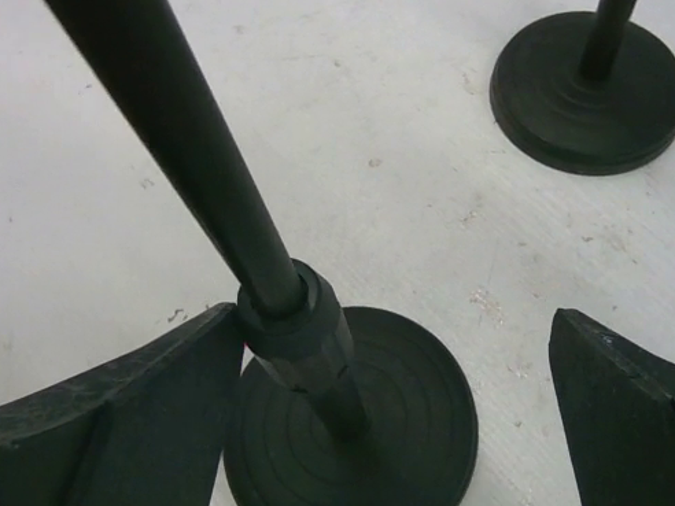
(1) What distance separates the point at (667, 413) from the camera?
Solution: roughly 0.080 metres
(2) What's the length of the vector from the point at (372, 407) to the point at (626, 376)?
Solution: roughly 0.180 metres
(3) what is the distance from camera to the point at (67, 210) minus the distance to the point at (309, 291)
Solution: roughly 0.206 metres
